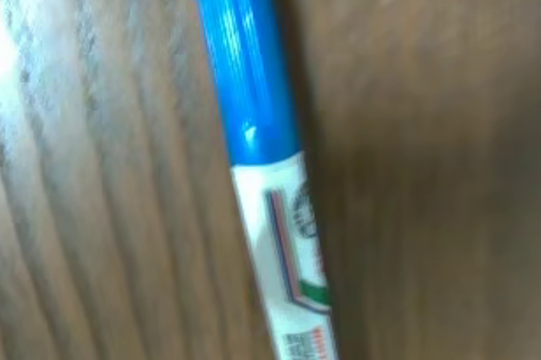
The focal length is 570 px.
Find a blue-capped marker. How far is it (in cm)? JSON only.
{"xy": [234, 0], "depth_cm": 10.9}
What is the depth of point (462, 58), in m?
0.132
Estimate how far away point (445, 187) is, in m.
0.146
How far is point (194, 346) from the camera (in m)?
0.154
